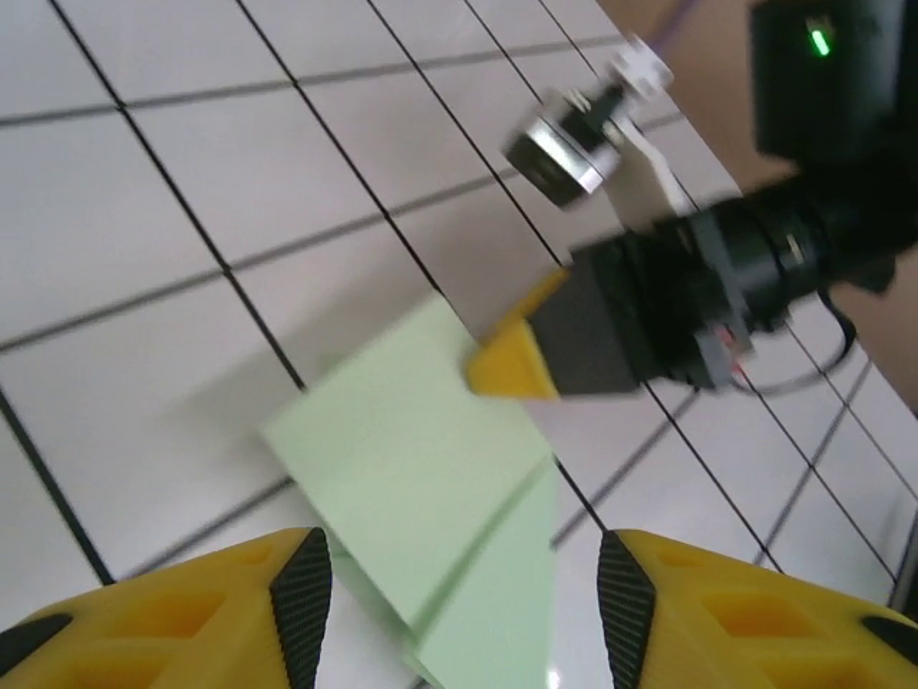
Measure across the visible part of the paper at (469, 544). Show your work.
Actual span ≈ 14.8 cm
Opposite edges: (340, 364), (546, 652)
Apparent span = √((546 − 340)² + (652 − 364)²) = 354 px
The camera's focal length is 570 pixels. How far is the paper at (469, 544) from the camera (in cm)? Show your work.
Distance = focal length × actual span ÷ apparent span = 570 × 14.8 ÷ 354 = 23.8 cm
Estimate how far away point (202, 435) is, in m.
0.233
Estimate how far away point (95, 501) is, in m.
0.206
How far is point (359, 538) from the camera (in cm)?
20.9
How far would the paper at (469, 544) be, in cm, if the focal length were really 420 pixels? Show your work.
Distance = focal length × actual span ÷ apparent span = 420 × 14.8 ÷ 354 = 17.6 cm
